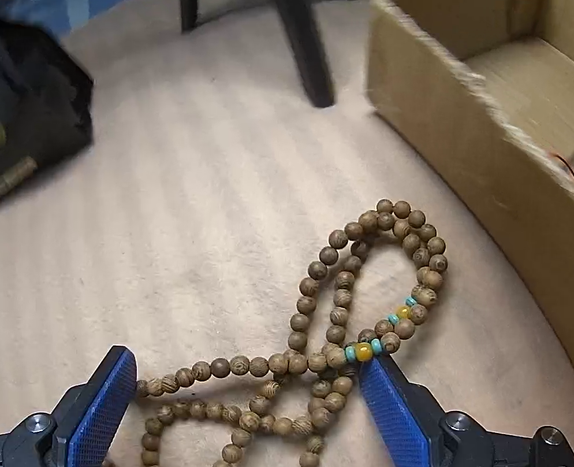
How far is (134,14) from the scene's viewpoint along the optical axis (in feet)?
0.799

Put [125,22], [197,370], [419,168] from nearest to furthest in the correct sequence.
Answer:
1. [197,370]
2. [419,168]
3. [125,22]

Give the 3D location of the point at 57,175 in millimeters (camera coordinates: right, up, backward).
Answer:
(-130, 36, -172)

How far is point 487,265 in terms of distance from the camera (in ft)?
0.391

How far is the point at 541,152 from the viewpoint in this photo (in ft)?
0.220

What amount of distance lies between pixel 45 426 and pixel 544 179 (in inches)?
5.24

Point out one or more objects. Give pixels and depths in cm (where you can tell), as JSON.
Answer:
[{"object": "bead necklace", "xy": [329, 374]}, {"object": "cardboard box", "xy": [456, 114], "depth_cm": 9.4}]

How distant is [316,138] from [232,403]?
0.376ft

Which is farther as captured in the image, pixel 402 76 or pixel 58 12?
pixel 58 12

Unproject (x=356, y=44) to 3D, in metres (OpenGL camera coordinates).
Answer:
(0.043, 0.110, -0.185)

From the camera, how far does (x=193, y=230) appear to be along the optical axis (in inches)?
5.60

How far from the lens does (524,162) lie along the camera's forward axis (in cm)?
7.5

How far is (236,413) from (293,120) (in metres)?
0.128

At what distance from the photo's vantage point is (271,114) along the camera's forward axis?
0.166 m

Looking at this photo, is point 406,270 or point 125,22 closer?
point 406,270

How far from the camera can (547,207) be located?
7.6cm

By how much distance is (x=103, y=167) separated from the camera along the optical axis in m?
0.168

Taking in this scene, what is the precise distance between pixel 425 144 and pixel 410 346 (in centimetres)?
7.7
